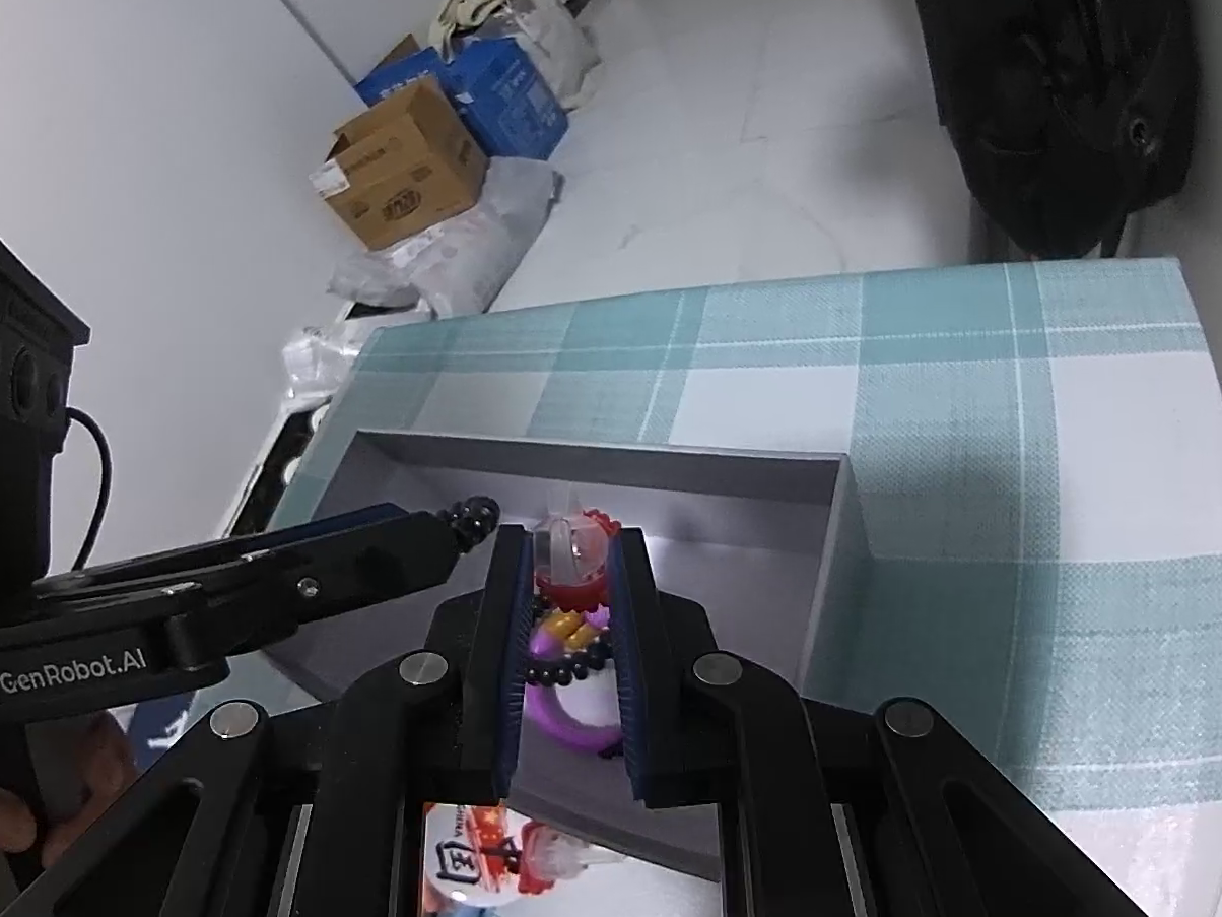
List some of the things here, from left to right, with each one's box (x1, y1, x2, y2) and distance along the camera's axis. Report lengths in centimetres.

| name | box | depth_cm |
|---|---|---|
| gray storage box | [268, 432, 868, 878] | 18.5 |
| white plastic bag | [282, 311, 431, 414] | 106.9 |
| brown cardboard box | [312, 76, 487, 250] | 104.5 |
| white plastic bag | [329, 157, 557, 318] | 105.9 |
| blue box | [355, 38, 568, 159] | 120.3 |
| purple ring | [525, 626, 622, 754] | 18.4 |
| black bead bracelet | [525, 594, 613, 686] | 17.5 |

